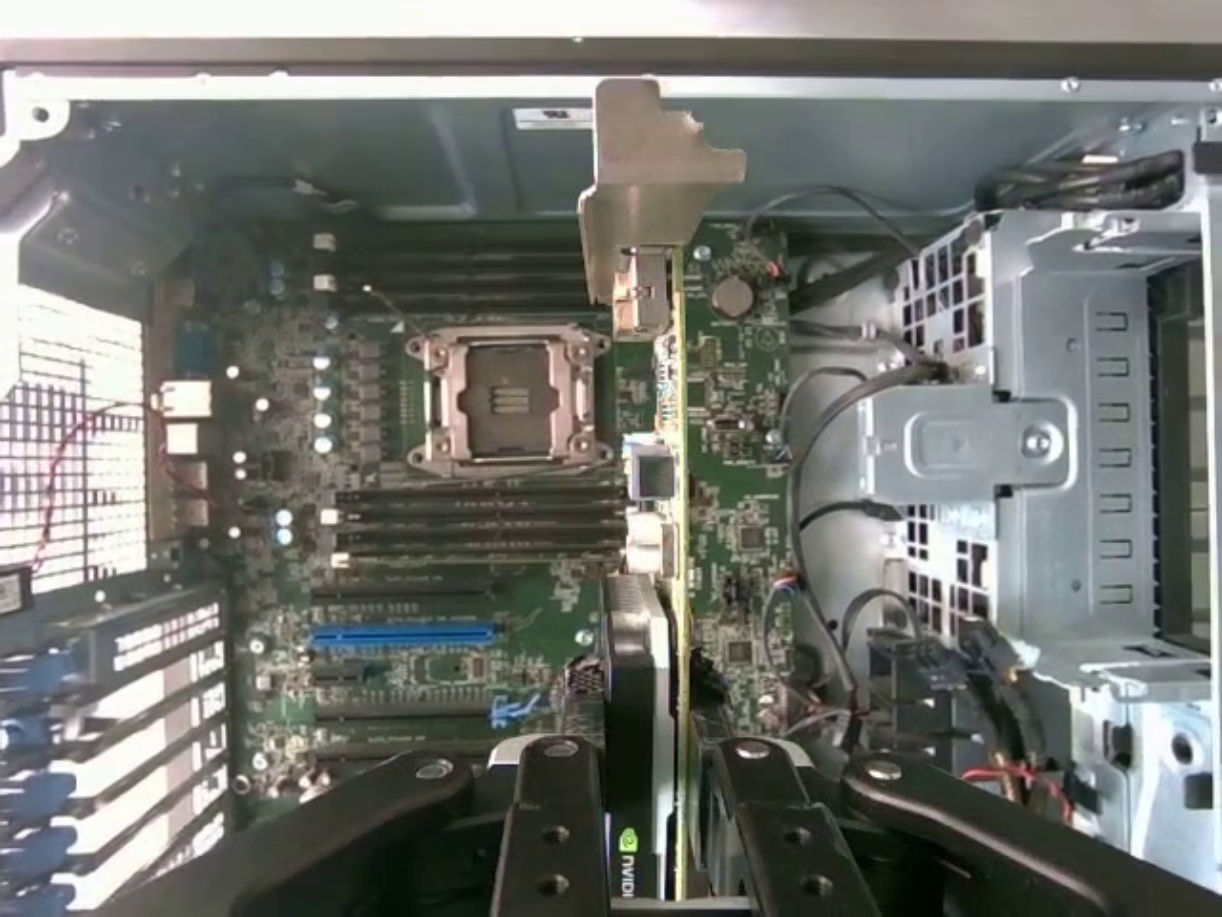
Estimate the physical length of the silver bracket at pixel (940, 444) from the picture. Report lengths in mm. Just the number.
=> 88
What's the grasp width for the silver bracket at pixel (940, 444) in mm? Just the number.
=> 48
